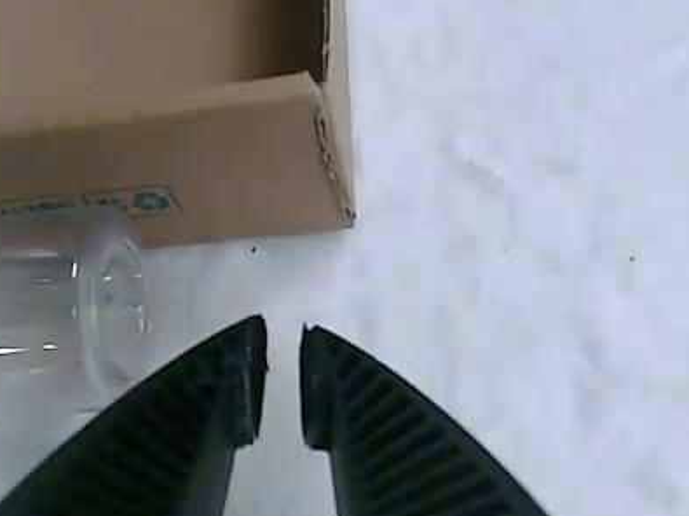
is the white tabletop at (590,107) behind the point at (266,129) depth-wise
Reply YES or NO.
YES

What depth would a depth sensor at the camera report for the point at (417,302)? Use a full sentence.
From where the picture was taken, the point at (417,302) is about 6.9 inches away.

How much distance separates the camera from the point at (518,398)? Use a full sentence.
Measured from the camera, the point at (518,398) is 6.4 inches away.

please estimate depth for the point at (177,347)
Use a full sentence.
Relative to the camera, the point at (177,347) sits at a depth of 7.1 inches.

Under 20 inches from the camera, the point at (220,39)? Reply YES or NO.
YES

